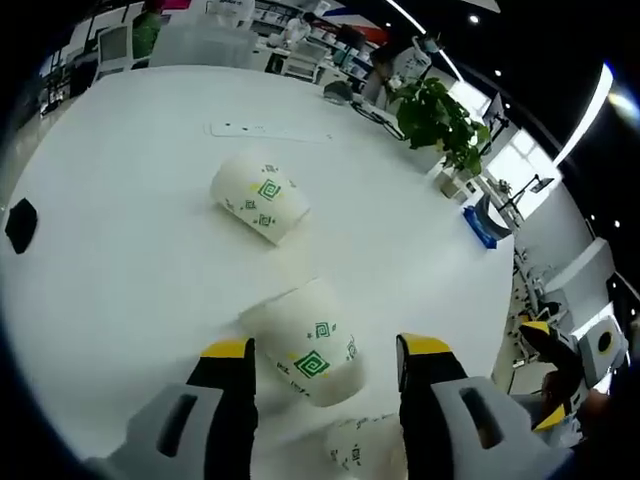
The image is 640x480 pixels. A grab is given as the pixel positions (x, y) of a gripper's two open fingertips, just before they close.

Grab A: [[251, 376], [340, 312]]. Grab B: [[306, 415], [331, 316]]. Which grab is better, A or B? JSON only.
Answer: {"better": "A", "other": "slips"}

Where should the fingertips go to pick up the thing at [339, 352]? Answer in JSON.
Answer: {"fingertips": [[258, 381], [348, 319]]}

